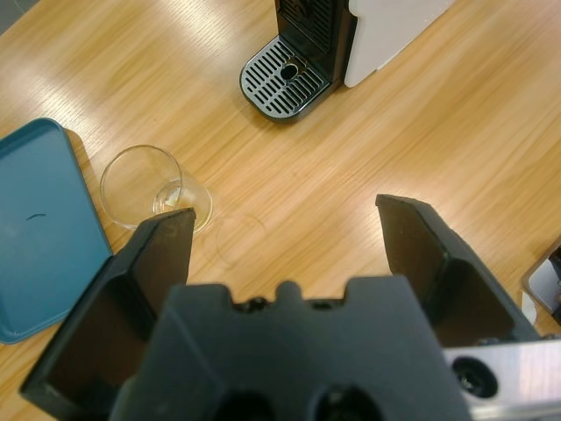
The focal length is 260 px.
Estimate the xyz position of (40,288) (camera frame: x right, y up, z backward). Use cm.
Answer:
(-27.6, -6.9, -28.8)

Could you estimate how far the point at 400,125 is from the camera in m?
0.29

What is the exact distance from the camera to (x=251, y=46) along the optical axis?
308 mm

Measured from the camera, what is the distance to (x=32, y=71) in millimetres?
323

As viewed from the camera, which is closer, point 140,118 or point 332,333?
point 332,333

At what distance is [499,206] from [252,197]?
0.855 ft

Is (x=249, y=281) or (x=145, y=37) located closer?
(x=249, y=281)

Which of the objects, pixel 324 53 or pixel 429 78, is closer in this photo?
pixel 324 53

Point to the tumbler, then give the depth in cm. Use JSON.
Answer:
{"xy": [155, 186], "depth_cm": 29.5}

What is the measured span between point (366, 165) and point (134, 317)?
10.35 inches

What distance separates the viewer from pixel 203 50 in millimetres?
311

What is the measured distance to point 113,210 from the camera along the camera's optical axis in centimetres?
22.1

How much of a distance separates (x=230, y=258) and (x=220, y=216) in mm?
48

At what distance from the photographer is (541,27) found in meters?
0.29

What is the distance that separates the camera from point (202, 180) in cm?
29.3

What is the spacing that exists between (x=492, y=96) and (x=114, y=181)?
0.40 meters

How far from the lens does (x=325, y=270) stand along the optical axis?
10.77 inches

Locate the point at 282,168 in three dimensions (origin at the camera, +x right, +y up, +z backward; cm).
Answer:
(-0.4, 6.5, -28.9)
